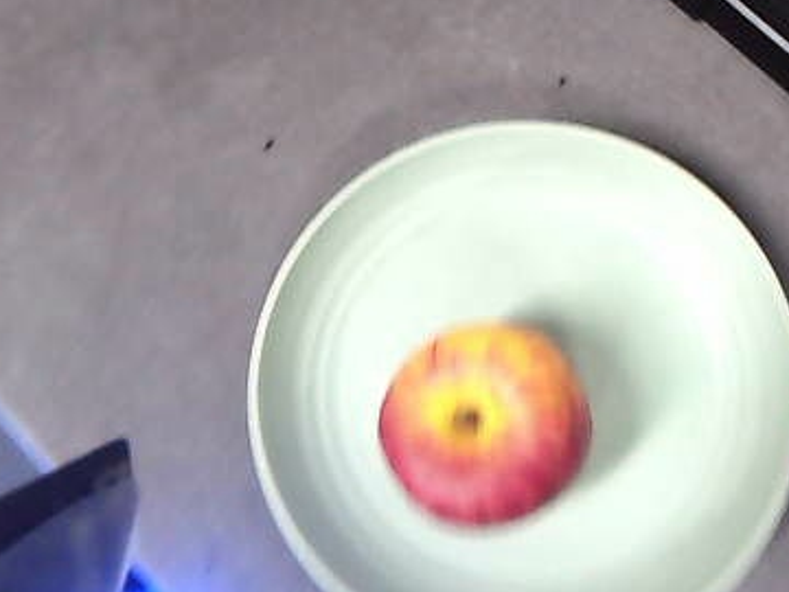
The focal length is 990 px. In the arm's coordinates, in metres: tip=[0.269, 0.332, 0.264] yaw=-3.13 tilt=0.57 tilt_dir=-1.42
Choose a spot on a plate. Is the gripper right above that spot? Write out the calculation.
Plate: pixel (676, 303)
Spot straight below the gripper: (517, 472)
Error right in the image ≈ 0.057 m
Error up in the image ≈ 0.063 m
Image right, in the arm's axes = (cos(yaw), sin(yaw)) = (cos(-3.13), sin(-3.13)) = (-1.000, -0.012)
Image up, in the arm's axes = (-sin(yaw), cos(yaw)) = (0.012, -1.000)
Move = error right × image right + error up × image up = 0.057 × (-1.000, -0.012) + 0.063 × (0.012, -1.000) = (-0.056, -0.064) m
Goal = tip + move = (0.269, 0.332) + (-0.056, -0.064) = (0.213, 0.268) m
Distance to move = √((-0.056)² + (-0.064)²) = 0.085 m
Lined up (within 0.02 m)? 0.085 ≥ 0.02, so no
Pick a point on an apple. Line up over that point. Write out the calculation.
Apple: pixel (487, 426)
Spot straight below the gripper: (517, 472)
Error right in the image ≈ -0.010 m
Error up in the image ≈ 0.014 m
Image right, in the arm's axes = (cos(yaw), sin(yaw)) = (cos(-3.13), sin(-3.13)) = (-1.000, -0.012)
Image up, in the arm's axes = (-sin(yaw), cos(yaw)) = (0.012, -1.000)
Move = error right × image right + error up × image up = -0.010 × (-1.000, -0.012) + 0.014 × (0.012, -1.000) = (0.010, -0.014) m
Goal = tip + move = (0.269, 0.332) + (0.010, -0.014) = (0.279, 0.318) m
Distance to move = √(0.010² + (-0.014)²) = 0.017 m
Lined up already (within 0.02 m)? 0.017 < 0.02, so yes
